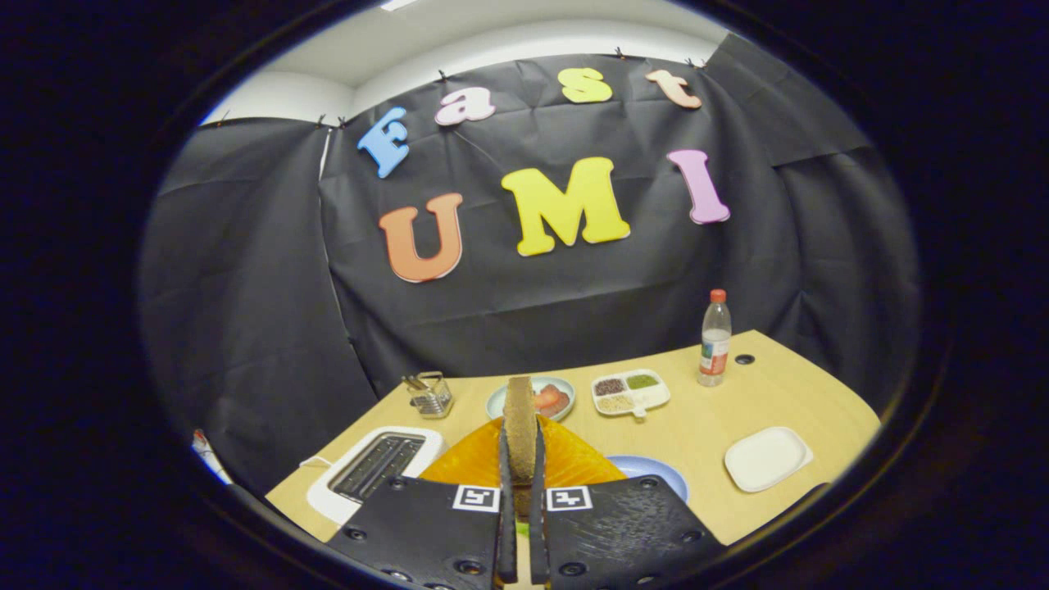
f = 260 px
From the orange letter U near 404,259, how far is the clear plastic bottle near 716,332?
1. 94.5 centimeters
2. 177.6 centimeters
1.
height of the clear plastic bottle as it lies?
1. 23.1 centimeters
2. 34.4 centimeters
1.
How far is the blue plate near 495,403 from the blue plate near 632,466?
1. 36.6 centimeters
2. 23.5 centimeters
1.
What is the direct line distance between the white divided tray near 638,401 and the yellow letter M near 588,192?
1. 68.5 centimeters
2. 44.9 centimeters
1.
